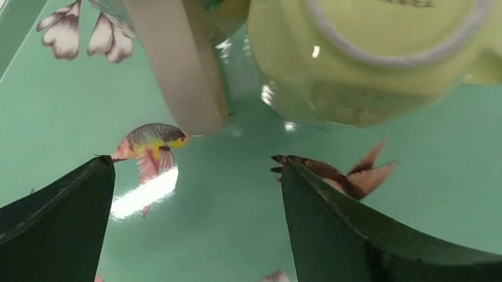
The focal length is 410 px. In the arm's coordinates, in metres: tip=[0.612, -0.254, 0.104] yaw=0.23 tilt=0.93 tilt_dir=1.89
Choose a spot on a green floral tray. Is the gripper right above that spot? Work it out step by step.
Green floral tray: pixel (459, 179)
Going straight down, the gripper lands at: (216, 159)
Gap right in the image ≈ 0.124 m
Gap up in the image ≈ -0.009 m
Image right, in the arm's axes = (cos(yaw), sin(yaw)) = (cos(0.23), sin(0.23)) = (0.974, 0.228)
Image up, in the arm's axes = (-sin(yaw), cos(yaw)) = (-0.228, 0.974)
Move = gap right × image right + gap up × image up = 0.124 × (0.974, 0.228) + (-0.009) × (-0.228, 0.974) = (0.123, 0.020) m
Goal = tip + move = (0.612, -0.254) + (0.123, 0.020) = (0.735, -0.234) m
Distance to move = √(0.123² + 0.020²) = 0.125 m
Lined up (within 0.02 m)? 0.125 ≥ 0.02, so no
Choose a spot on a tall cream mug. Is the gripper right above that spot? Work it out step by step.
Tall cream mug: pixel (165, 25)
Going straight down, the gripper lands at: (216, 159)
Gap right in the image ≈ -0.007 m
Gap up in the image ≈ 0.046 m
Image right, in the arm's axes = (cos(yaw), sin(yaw)) = (cos(0.23), sin(0.23)) = (0.974, 0.228)
Image up, in the arm's axes = (-sin(yaw), cos(yaw)) = (-0.228, 0.974)
Move = gap right × image right + gap up × image up = -0.007 × (0.974, 0.228) + 0.046 × (-0.228, 0.974) = (-0.017, 0.043) m
Goal = tip + move = (0.612, -0.254) + (-0.017, 0.043) = (0.595, -0.211) m
Distance to move = √((-0.017)² + 0.043²) = 0.046 m
Lined up (within 0.02 m)? 0.046 ≥ 0.02, so no
